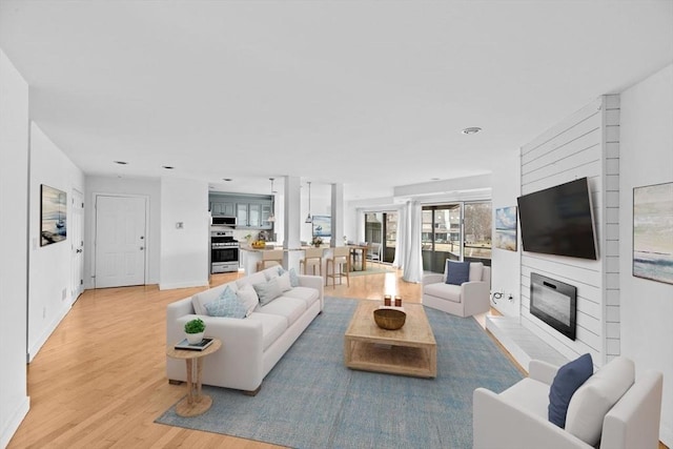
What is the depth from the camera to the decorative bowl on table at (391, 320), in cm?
326.6
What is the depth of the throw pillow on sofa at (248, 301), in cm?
338.5
